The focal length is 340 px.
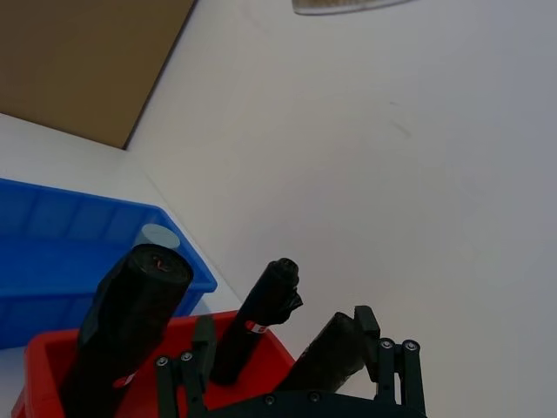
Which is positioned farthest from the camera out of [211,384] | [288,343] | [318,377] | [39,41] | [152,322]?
[39,41]

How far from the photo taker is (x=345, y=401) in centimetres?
10.8

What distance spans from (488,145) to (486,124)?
0.083 feet

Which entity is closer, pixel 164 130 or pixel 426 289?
pixel 426 289

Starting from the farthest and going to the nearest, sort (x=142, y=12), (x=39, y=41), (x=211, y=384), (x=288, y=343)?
(x=142, y=12)
(x=39, y=41)
(x=288, y=343)
(x=211, y=384)

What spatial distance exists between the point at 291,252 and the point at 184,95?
0.43m

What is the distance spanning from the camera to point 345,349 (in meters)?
0.30

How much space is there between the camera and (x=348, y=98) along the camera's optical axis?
48.7cm

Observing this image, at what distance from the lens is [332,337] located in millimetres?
310

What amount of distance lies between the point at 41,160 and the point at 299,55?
1.554 feet

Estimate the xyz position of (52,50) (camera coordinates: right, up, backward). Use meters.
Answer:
(-0.411, 0.291, -0.624)

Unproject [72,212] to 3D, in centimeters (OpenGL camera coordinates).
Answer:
(-25.0, -0.3, -41.9)

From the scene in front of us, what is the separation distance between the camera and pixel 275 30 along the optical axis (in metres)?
0.59

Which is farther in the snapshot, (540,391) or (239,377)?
(239,377)

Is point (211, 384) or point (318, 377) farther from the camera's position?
point (211, 384)

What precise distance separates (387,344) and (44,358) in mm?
223

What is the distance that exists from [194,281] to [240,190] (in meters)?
0.20

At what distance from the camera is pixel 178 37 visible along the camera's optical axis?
0.76 meters

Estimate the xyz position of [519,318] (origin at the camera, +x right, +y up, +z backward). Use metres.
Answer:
(0.242, -0.108, -0.338)

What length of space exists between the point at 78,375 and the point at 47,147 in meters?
0.54

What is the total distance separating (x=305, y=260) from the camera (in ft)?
1.64

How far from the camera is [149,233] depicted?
411 mm

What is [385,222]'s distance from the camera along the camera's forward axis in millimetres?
434
